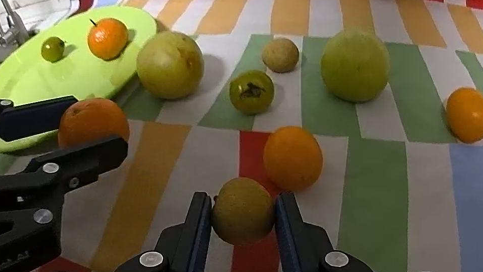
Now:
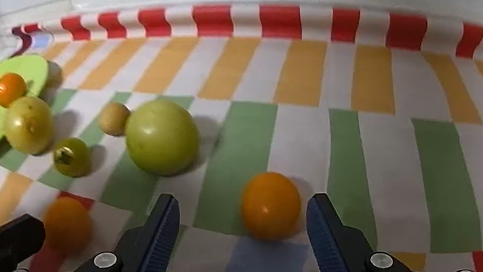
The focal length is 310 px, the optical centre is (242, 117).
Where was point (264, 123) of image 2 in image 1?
[414, 59]
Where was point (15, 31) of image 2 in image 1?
out of view
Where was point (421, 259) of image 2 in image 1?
out of view
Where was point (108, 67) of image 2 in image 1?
[222, 15]
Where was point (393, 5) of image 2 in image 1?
out of view
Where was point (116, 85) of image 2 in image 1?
[247, 28]
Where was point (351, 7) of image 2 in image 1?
out of view
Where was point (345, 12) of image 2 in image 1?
out of view
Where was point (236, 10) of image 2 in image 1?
out of view
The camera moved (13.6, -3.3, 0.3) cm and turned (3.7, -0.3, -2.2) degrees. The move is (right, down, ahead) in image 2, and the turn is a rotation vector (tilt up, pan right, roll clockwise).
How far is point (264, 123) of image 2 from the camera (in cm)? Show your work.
Same point in image 1: (414, 59)
Lens distortion: too large to triangulate
Estimated depth ≈ 23.5 cm
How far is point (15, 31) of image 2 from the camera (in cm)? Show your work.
Same point in image 1: out of view, so can't triangulate
Estimated depth ≈ 41.1 cm
